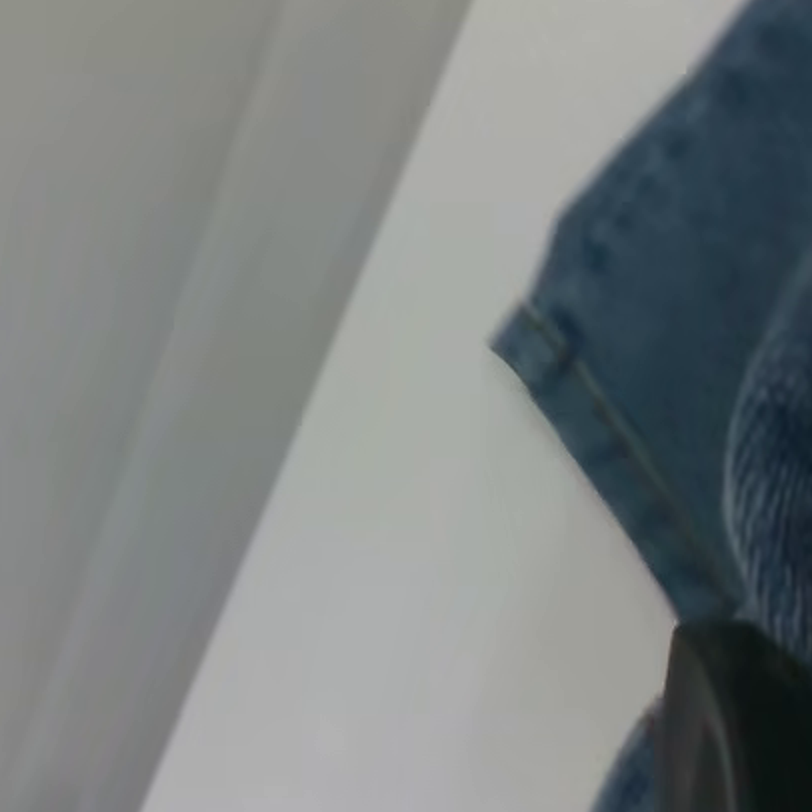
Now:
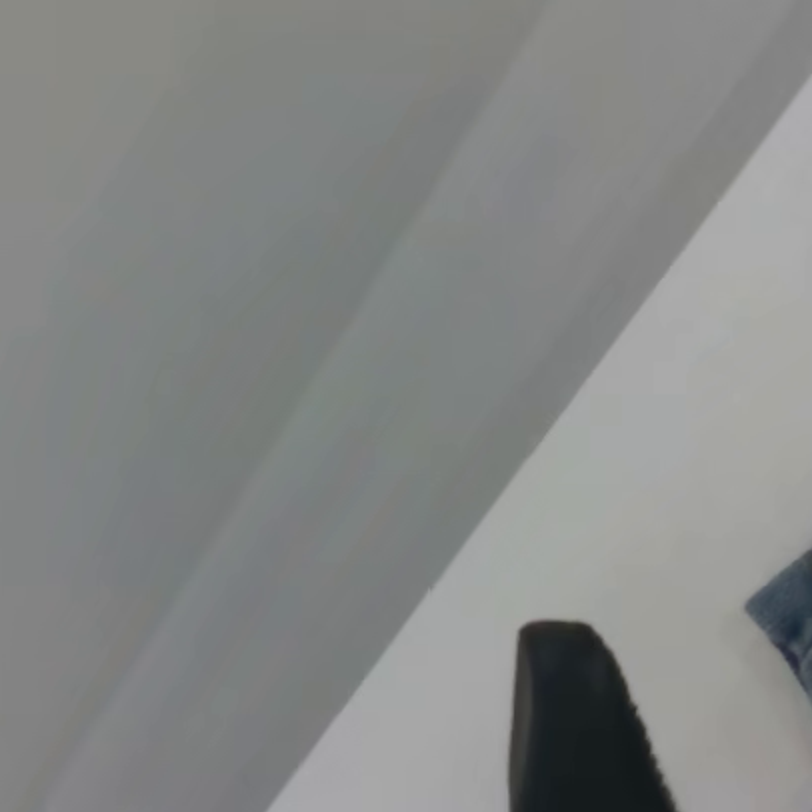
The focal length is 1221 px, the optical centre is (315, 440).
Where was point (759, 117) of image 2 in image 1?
[433, 81]
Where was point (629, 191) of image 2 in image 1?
[361, 146]
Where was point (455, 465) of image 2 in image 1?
[286, 365]
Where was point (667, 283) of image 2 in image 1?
[397, 206]
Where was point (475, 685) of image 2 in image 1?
[329, 506]
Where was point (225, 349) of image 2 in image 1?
[101, 316]
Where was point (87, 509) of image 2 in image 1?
[25, 455]
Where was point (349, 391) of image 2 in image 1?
[199, 328]
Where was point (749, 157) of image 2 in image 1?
[432, 110]
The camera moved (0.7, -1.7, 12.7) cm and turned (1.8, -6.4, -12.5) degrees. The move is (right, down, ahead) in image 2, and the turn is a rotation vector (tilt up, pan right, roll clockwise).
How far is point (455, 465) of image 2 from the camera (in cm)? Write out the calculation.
Match in image 1: (286, 365)
Lens distortion: small
Without the rotation = (286, 365) rotated by (-1.8, 6.4, 12.5) degrees = (434, 413)
Shift in y = 413 - 465 = -52 px
Pixels from centre = 413 - 440 = -27 px
Depth = (focal length * move down - pixels from centre * move ahead) / shift = (1221 * (-1.7) - (-27) * 12.7) / (-52) = (-2075.7 - (-342.9)) / (-52) = -1732.8 / (-52) = 33.3 cm
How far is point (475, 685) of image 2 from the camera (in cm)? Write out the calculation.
Match in image 1: (329, 506)
Lens distortion: small
Without the rotation = (329, 506) rotated by (-1.8, 6.4, 12.5) degrees = (446, 561)
Shift in y = 561 - 685 = -124 px
Pixels from centre = 561 - 440 = 121 px
Depth = (focal length * move down - pixels from centre * move ahead) / shift = (1221 * (-1.7) - 121 * 12.7) / (-124) = (-2075.7 - 1536.7) / (-124) = -3612.4 / (-124) = 29.1 cm
